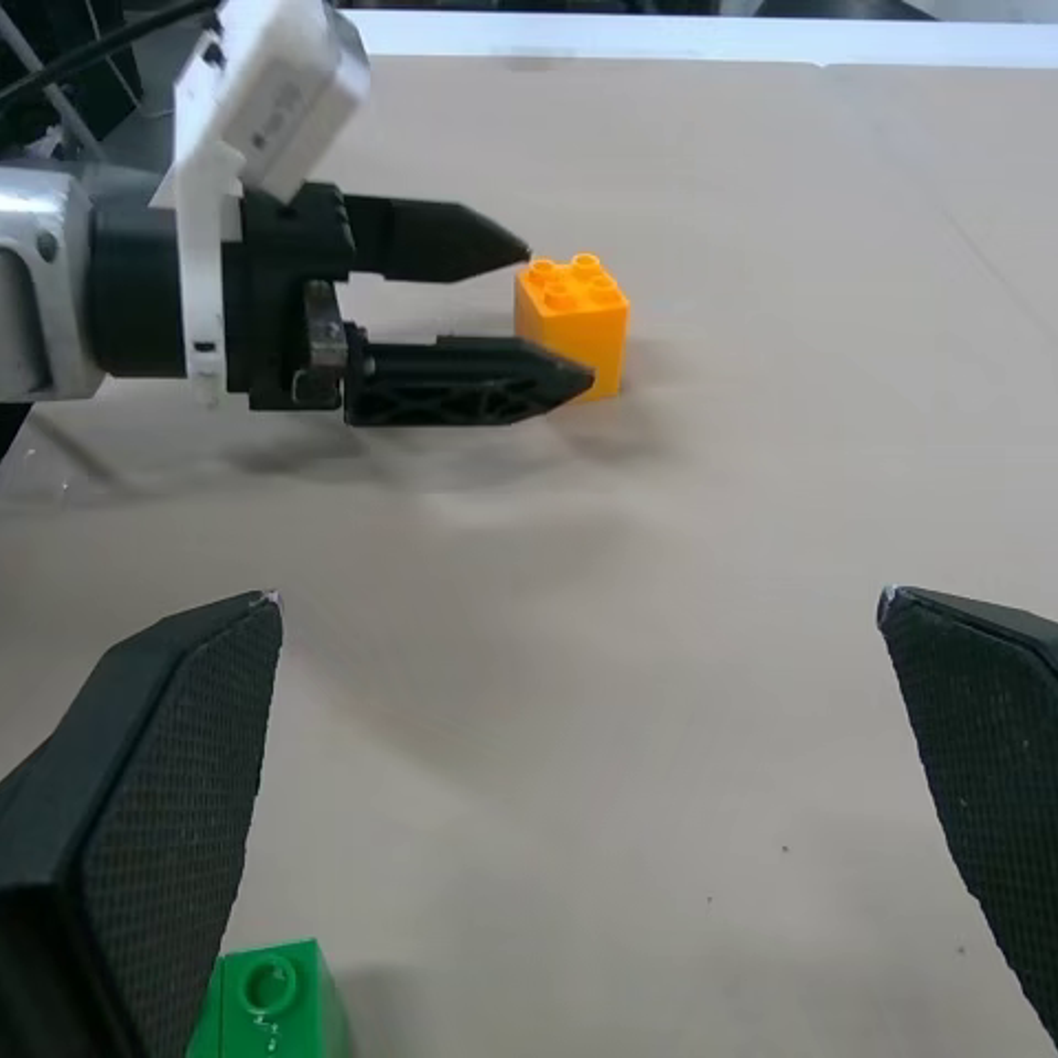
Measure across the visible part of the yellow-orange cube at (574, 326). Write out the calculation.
Physical size ≈ 3.7 cm
Edges: (515, 322), (628, 330)
Size in the image = √((628 − 515)² + (330 − 322)²) = 113 px
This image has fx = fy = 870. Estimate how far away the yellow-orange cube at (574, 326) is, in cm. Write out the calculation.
Depth = focal length × physical size ÷ size in the image = 870 × 3.7 ÷ 113 = 28.5 cm
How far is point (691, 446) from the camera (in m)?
0.283
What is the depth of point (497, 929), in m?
0.174
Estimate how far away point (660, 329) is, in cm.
33.0
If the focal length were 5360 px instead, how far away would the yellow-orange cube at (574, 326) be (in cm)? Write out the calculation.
Depth = focal length × physical size ÷ size in the image = 5360 × 3.7 ÷ 113 = 175.5 cm
